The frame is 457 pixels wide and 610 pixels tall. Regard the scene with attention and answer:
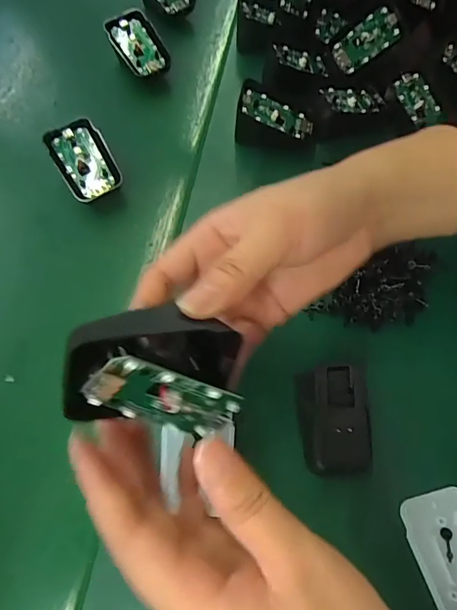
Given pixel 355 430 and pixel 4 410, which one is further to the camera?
pixel 4 410

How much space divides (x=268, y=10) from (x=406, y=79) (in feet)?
0.508

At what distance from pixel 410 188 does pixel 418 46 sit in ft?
0.806

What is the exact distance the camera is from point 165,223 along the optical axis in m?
0.361

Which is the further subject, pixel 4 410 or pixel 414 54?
pixel 4 410

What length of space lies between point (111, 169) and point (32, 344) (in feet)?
1.663

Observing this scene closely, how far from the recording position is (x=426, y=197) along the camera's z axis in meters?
0.237

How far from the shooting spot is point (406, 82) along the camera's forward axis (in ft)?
1.240

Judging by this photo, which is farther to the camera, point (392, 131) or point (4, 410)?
point (4, 410)

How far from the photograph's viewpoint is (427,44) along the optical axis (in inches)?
15.56

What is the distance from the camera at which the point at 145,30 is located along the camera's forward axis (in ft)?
1.372

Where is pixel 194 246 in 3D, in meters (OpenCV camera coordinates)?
(-0.017, -0.029, 0.215)

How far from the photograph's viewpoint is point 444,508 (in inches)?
10.24

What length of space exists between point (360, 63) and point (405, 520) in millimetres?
380

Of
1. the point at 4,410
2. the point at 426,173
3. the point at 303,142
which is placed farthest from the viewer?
the point at 4,410

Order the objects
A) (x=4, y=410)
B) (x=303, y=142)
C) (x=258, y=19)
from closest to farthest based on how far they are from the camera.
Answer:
(x=303, y=142)
(x=258, y=19)
(x=4, y=410)

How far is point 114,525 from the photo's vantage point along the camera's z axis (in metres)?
0.155

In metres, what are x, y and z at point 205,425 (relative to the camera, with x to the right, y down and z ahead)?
(-0.010, 0.054, 0.191)

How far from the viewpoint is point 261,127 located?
1.184ft

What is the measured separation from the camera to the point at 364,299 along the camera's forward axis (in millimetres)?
319

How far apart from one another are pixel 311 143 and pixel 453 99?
135mm

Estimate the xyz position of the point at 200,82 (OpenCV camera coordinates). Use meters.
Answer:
(-0.029, -0.225, 0.432)

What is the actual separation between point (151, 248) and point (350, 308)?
16.3 centimetres
